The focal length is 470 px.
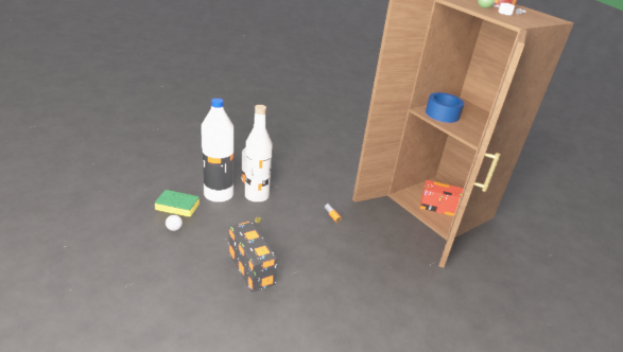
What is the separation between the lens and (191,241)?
1.281 meters

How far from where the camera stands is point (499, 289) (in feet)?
4.032

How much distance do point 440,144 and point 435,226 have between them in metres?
0.317

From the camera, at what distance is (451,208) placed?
4.830 ft

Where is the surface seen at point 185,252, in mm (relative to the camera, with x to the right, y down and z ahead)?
(-331, 203, 1241)

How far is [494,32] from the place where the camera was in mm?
1360

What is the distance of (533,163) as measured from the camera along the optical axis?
1.868m

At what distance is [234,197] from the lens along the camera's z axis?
4.813ft

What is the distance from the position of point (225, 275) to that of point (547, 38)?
0.994 metres

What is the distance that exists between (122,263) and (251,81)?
1.278 metres

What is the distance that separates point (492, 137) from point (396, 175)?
377 millimetres

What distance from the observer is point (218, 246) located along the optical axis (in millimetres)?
1273

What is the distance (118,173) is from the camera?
1516 millimetres

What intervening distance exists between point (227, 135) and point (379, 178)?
49.7 cm

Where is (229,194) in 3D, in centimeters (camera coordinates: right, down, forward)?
(-25.0, 5.8, 145.3)

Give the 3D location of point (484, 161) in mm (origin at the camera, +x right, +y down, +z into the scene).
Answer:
(479, -40, 1264)

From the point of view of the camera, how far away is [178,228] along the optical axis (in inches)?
51.17
